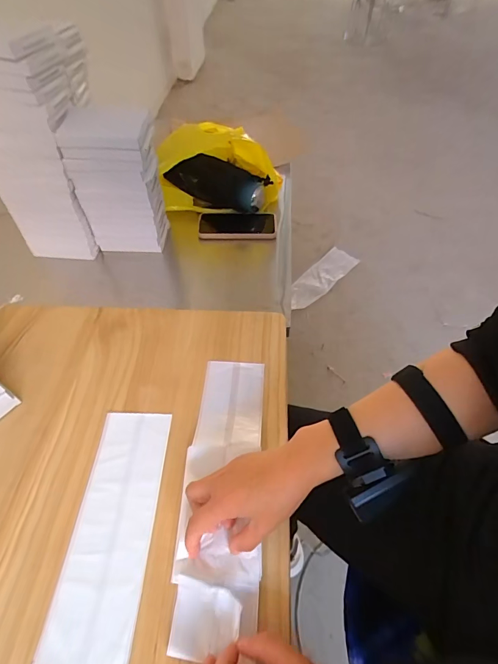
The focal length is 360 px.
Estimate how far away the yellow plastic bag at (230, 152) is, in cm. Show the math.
Opposite edges: (158, 176), (281, 177)
Physical size ≈ 26.2 cm
Size in the image = √((281 - 158)² + (177 - 176)²) = 123 px
Depth = focal length · physical size / size in the image = 360 · 26.2 / 123 = 76.7 cm
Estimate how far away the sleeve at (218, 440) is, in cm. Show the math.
Opposite edges: (231, 362), (210, 654)
Physical size ≈ 32.3 cm
Size in the image = √((231 - 210)² + (654 - 362)²) = 293 px
Depth = focal length · physical size / size in the image = 360 · 32.3 / 293 = 39.7 cm
